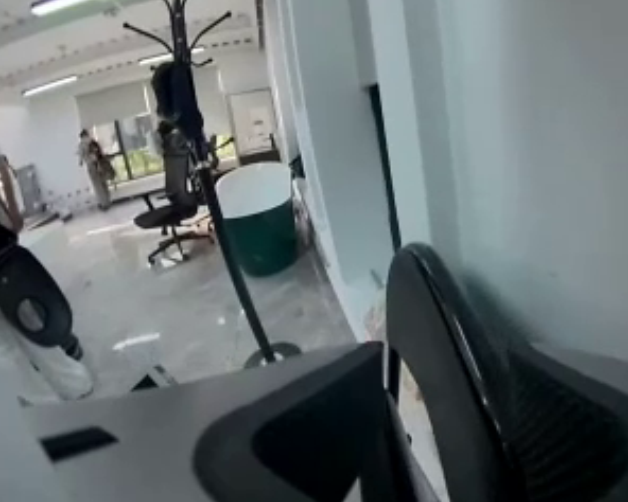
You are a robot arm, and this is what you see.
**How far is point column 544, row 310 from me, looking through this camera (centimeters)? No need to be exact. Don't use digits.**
twenty centimetres

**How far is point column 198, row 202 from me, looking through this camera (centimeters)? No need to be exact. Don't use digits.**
three hundred forty-nine centimetres

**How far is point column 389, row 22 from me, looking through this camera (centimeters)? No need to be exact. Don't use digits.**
twenty-six centimetres

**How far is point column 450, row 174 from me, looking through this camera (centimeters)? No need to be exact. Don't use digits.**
twenty-nine centimetres

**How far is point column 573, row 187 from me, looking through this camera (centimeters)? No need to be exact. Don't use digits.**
fourteen centimetres

